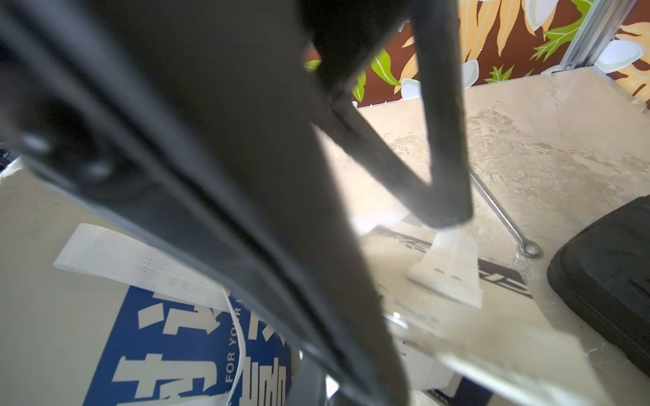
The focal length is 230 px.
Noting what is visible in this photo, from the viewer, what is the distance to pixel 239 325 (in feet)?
0.660

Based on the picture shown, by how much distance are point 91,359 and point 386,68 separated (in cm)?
57.8

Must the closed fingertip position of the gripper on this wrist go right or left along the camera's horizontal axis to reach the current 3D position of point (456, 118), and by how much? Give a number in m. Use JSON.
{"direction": "right", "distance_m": 0.038}

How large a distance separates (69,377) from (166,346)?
47mm

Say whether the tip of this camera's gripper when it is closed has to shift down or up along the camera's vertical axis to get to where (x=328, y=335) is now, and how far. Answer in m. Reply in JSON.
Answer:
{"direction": "up", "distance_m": 0.023}

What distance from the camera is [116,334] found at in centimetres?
13.7

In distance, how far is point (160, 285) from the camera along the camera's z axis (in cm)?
16.2

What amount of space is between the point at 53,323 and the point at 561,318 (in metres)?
0.407

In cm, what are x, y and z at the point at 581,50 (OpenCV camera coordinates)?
(50.1, -27.5, 44.1)

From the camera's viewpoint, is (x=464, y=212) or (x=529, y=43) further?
(x=529, y=43)

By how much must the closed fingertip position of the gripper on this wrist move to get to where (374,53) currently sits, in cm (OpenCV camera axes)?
(1.6, -9.6, -2.1)

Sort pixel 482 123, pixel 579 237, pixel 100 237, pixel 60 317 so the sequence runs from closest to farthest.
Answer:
pixel 60 317, pixel 100 237, pixel 579 237, pixel 482 123

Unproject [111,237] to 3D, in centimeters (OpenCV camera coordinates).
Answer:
(-13.6, 2.1, 14.6)

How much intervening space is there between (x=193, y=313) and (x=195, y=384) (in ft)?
0.145

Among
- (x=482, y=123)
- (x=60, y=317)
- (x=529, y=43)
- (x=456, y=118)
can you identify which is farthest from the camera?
(x=529, y=43)

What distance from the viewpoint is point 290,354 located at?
0.265 m

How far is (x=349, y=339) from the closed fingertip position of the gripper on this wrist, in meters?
0.051

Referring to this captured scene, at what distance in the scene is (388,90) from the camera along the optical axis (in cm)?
53.7

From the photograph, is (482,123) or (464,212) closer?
(464,212)

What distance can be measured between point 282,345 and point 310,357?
0.742 ft

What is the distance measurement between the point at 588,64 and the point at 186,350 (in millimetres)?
763

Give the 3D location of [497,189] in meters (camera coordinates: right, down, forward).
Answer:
(0.251, -0.018, 0.330)

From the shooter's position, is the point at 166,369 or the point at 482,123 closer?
the point at 166,369

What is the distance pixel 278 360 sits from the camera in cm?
23.2

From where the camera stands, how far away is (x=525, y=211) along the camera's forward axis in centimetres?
30.3

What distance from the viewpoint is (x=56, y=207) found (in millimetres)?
133

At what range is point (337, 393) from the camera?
0.204ft
